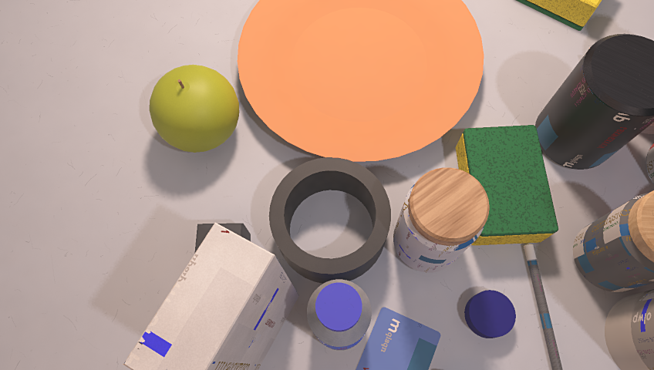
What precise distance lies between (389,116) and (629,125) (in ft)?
0.667

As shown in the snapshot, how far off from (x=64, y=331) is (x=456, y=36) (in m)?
0.461

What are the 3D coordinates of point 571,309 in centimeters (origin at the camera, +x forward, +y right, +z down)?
(41.1, 20.8, 10.6)

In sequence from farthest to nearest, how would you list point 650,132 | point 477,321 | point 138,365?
point 650,132, point 477,321, point 138,365

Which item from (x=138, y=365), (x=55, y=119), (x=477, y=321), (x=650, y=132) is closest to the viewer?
(x=138, y=365)

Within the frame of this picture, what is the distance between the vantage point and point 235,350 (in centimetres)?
29.2

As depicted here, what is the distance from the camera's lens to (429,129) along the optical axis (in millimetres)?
455

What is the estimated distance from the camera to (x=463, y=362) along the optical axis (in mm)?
399

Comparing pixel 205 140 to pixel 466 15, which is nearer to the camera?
pixel 205 140

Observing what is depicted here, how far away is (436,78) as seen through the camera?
1.602ft

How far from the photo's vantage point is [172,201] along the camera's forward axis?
45.8cm

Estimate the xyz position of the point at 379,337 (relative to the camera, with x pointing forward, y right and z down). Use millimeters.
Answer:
(407, 44, 128)

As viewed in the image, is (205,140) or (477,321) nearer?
(477,321)

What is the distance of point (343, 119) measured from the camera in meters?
0.479

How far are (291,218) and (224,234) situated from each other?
0.555 feet

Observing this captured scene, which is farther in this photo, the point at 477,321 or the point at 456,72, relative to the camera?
the point at 456,72

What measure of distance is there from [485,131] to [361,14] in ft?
0.642

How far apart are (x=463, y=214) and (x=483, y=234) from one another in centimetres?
7.6

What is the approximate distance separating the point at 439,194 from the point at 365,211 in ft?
0.387

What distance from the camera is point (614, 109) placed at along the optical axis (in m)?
0.361

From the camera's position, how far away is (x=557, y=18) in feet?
1.686

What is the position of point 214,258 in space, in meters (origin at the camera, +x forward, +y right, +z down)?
(0.272, -0.064, 0.041)

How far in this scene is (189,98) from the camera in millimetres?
413
